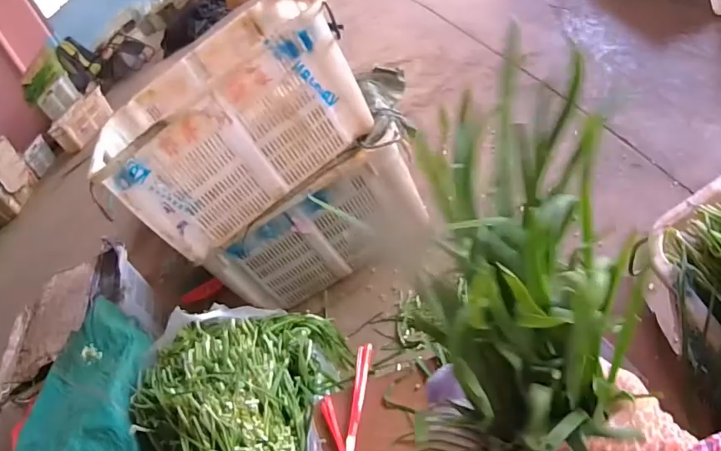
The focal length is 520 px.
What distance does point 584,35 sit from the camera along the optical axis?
6.070 ft

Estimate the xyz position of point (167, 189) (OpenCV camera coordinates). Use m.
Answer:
(-0.450, -0.079, 1.138)

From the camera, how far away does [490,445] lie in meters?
0.313

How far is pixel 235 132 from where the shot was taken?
1136 mm

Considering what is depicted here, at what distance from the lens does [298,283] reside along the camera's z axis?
150.2cm

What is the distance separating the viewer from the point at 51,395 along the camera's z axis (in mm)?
1094

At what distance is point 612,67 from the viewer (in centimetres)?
166.1

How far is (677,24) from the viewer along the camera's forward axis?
1646mm

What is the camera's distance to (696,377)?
580mm

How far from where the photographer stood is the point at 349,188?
133.6 cm
